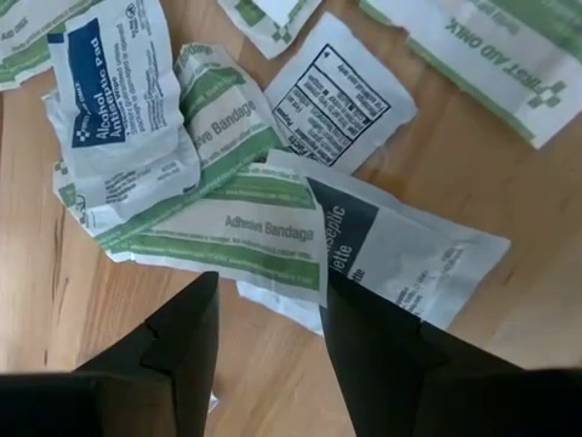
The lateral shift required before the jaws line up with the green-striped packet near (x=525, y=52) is five centimetres to the right.
